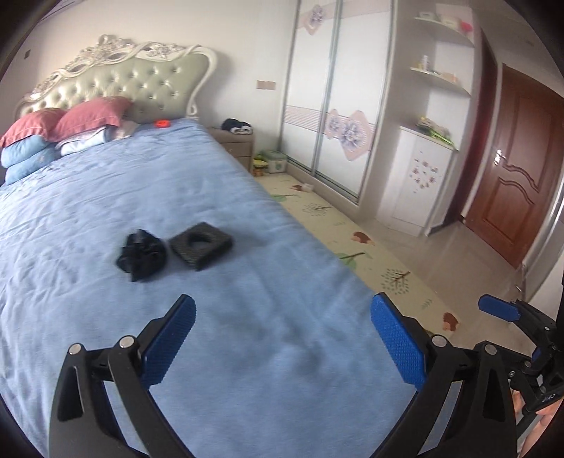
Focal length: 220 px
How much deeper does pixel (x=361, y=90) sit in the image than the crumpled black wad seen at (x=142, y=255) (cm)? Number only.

94.5

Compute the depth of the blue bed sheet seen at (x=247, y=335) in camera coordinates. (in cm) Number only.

18.9

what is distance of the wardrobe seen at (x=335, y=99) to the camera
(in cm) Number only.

140.1

